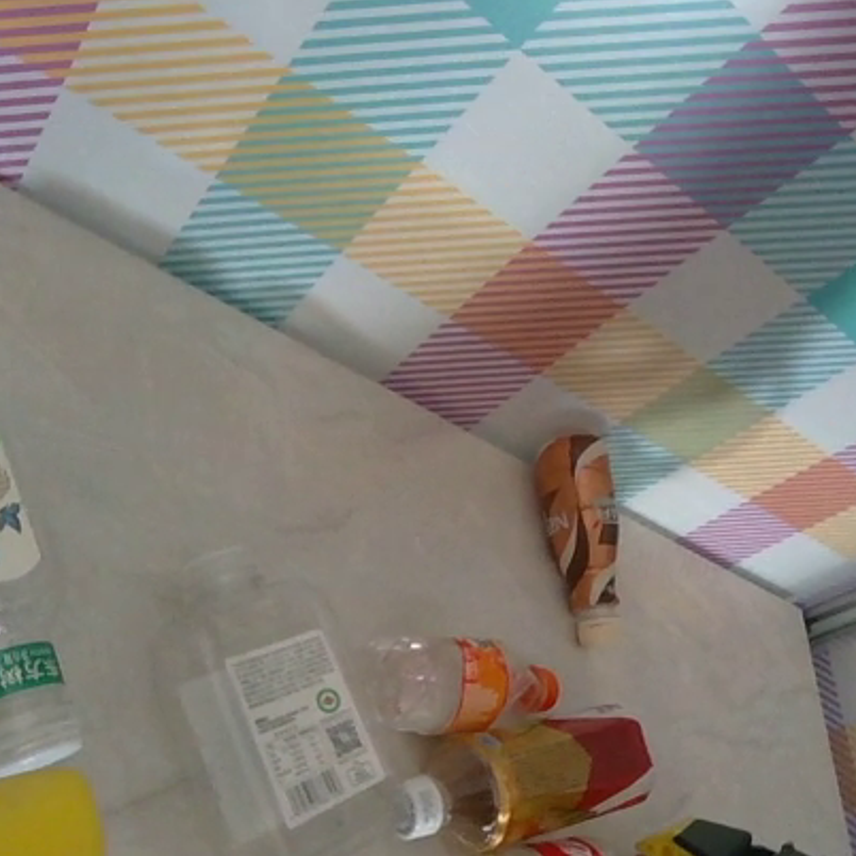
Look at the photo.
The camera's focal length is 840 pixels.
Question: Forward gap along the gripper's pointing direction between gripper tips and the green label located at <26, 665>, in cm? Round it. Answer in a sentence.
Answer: In the gripper's forward direction, the gap from the tips to the green label located at <26, 665> measures 21 cm.

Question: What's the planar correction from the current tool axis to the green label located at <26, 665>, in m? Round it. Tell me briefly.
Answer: It's 0.20 m to the left and 0.14 m down.

